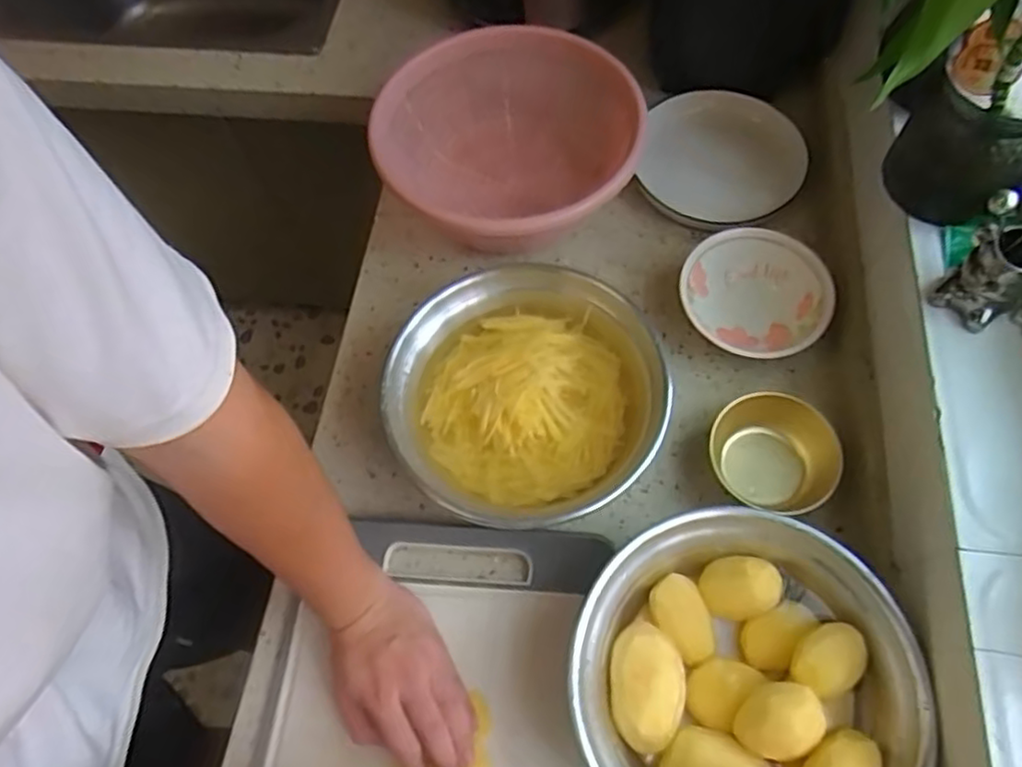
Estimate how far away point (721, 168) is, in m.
0.827
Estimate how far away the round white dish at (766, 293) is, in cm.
70.3
